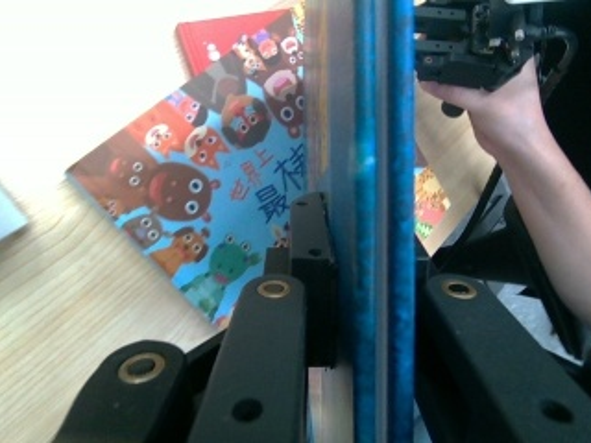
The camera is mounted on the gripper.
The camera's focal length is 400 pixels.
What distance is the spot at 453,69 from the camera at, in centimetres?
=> 31.7 cm
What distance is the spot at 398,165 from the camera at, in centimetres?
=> 6.3 cm
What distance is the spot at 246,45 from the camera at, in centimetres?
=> 31.4 cm
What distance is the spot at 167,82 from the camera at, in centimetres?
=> 30.4 cm
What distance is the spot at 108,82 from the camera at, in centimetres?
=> 28.3 cm
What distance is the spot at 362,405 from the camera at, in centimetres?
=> 6.9 cm
